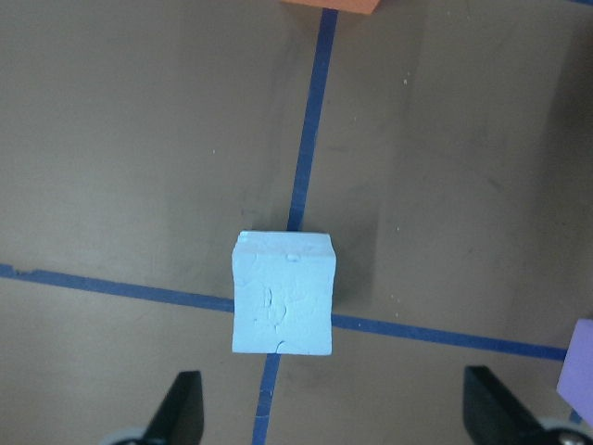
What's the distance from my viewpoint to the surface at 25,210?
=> The camera is 0.292 metres from the surface at 25,210.
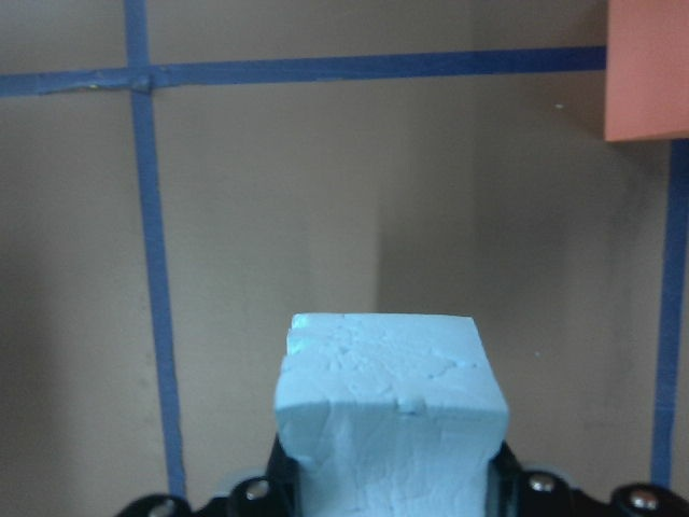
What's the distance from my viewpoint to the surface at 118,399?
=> The camera is 0.258 metres from the surface at 118,399.
